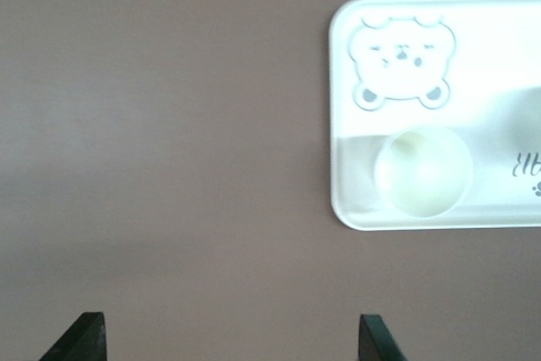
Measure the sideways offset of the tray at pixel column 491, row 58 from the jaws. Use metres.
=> Right: 0.234 metres.
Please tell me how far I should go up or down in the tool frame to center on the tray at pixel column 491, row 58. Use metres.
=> Up: 0.152 metres.
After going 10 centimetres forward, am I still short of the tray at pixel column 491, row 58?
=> Yes.
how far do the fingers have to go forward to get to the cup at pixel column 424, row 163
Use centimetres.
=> 26.6 centimetres.
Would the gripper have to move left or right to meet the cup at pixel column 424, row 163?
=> Right.
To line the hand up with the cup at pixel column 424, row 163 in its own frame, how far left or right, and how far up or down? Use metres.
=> Right: 0.174 metres, then up: 0.050 metres.
